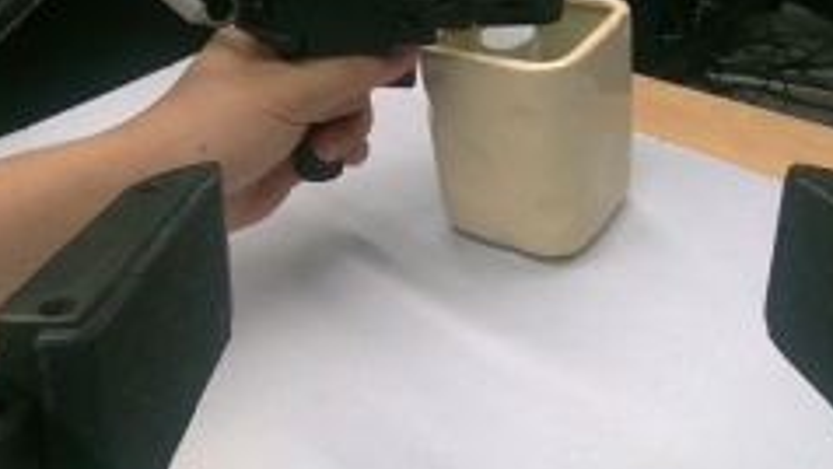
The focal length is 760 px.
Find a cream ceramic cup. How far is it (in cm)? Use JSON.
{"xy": [533, 96], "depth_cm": 31.7}
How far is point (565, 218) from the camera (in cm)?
35.2
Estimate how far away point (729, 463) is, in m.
0.268
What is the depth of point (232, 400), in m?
0.322
